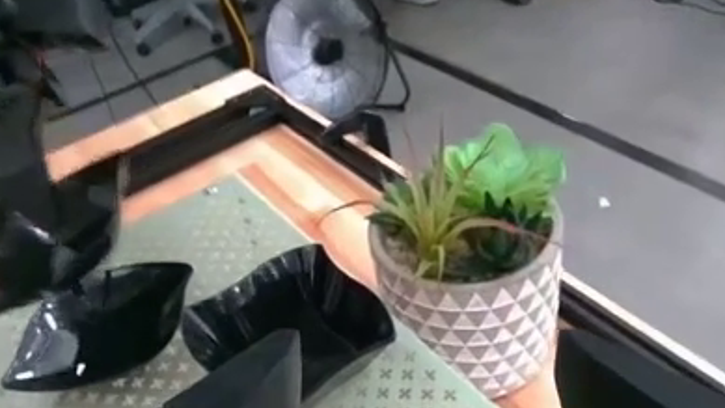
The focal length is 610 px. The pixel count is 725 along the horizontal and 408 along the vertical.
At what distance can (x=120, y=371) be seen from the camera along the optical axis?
1.012 feet

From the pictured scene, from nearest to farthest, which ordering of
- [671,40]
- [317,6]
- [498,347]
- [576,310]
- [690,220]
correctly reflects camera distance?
[498,347]
[576,310]
[690,220]
[317,6]
[671,40]

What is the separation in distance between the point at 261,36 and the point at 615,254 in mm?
1346

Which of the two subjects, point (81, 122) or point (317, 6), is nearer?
point (317, 6)

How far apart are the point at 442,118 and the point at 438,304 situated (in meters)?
2.05

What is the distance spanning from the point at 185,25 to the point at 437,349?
332.1 centimetres

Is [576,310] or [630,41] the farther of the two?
[630,41]

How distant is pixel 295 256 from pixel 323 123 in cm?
42.8

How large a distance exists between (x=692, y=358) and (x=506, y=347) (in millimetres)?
147

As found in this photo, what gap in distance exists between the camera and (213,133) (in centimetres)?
77.9

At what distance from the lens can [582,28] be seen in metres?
2.80

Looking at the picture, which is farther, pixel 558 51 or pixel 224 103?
pixel 558 51

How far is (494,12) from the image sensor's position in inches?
121.09

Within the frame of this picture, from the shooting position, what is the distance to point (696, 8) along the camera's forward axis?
9.182 ft

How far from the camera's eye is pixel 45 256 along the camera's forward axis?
33.8 cm

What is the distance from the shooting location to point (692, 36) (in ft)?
8.54

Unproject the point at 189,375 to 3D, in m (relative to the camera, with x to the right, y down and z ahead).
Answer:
(-0.095, 0.094, 0.327)

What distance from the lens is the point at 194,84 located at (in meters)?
2.86

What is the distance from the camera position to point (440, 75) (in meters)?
2.64

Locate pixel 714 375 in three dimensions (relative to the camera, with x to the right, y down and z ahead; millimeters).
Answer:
(247, 120, 406)

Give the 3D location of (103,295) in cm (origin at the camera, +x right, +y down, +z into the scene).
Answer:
(-14.7, 5.2, 34.4)

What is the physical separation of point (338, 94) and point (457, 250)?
1880 millimetres

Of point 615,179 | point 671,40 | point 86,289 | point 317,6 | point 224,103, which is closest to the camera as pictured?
point 86,289
